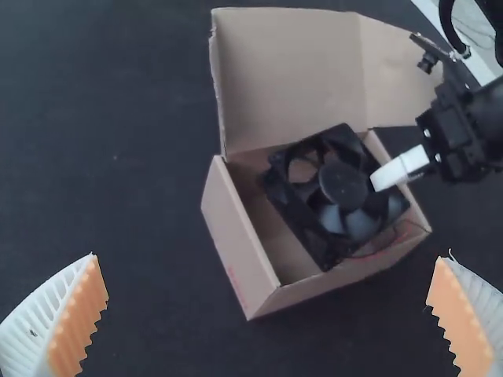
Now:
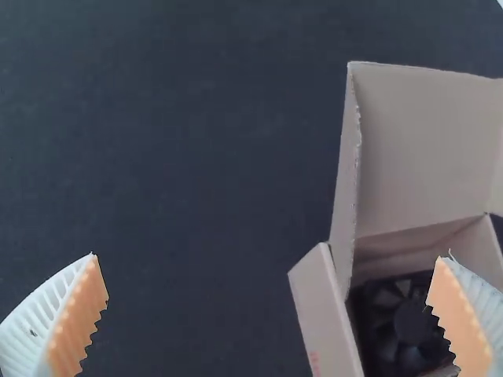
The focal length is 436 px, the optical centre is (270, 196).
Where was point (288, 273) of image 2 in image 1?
[201, 207]
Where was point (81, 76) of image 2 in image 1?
[20, 83]
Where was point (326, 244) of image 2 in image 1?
[219, 156]
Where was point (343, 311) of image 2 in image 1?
[239, 206]
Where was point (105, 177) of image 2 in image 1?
[44, 154]
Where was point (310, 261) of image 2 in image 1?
[210, 181]
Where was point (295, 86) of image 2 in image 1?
[193, 68]
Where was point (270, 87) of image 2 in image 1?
[173, 71]
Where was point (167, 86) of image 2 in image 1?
[88, 81]
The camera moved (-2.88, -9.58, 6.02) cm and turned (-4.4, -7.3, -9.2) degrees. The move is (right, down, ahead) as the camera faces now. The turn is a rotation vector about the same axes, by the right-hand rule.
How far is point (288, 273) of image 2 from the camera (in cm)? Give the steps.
Same point in image 1: (201, 207)
Lens distortion: small
Without the rotation = (201, 207) rotated by (4.4, 7.3, 9.2) degrees = (259, 167)
Parallax in y = 167 - 273 = -106 px
Pixels from centre = 167 - 196 = -29 px
Depth = (focal length * move down - pixels from centre * move ahead) / parallax = (436 * (-9.58) - (-29) * 6.02) / (-106) = (-4176.88 - (-174.58)) / (-106) = -4002.3 / (-106) = 37.8 cm
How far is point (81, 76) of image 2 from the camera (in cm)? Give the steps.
Same point in image 1: (20, 83)
Lens distortion: too large to triangulate
Estimated depth ~ 41.2 cm
